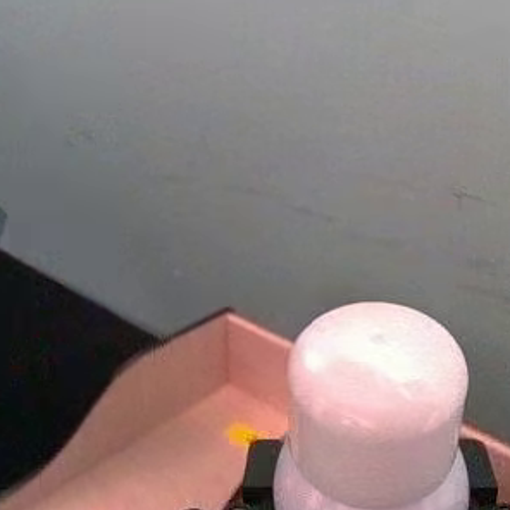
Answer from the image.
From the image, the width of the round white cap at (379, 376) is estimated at 3.0 centimeters.
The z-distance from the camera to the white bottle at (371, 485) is 12.0 centimeters.
